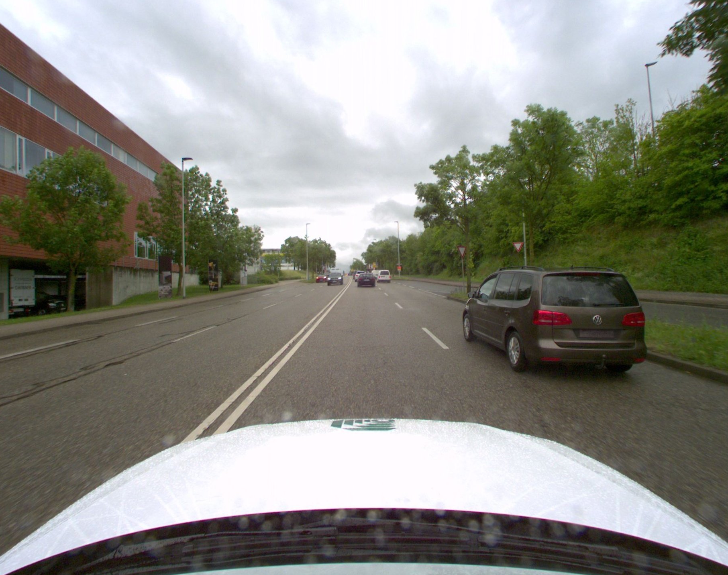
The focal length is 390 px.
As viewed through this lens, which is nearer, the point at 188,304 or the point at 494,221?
the point at 188,304

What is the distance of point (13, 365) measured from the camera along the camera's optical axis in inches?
305

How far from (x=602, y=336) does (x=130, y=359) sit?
27.0ft

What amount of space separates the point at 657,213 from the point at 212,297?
29.5m

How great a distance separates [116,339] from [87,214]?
1202 centimetres

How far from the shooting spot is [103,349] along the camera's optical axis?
30.1 ft

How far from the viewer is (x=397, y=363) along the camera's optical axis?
6.70 metres

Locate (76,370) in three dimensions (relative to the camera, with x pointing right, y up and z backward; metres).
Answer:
(-5.29, -1.51, -7.11)

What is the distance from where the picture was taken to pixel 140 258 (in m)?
39.8

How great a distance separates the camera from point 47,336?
40.0 ft

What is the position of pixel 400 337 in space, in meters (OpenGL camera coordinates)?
(0.83, -1.17, -9.22)

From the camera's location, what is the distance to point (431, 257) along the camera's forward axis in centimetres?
6626

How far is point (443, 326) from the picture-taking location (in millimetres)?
11025

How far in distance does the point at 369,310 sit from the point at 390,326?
4.77 metres

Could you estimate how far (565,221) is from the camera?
27.5 metres

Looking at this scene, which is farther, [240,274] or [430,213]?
[240,274]

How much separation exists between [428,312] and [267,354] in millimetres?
8306

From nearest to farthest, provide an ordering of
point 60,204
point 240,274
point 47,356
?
point 47,356, point 60,204, point 240,274

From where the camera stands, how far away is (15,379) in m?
6.50

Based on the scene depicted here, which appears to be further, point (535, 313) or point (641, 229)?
point (641, 229)

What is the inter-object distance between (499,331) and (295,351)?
388 cm

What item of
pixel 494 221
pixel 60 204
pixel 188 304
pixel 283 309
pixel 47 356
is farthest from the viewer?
pixel 494 221

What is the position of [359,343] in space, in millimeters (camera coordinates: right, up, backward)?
(-121, -1195, -8485)
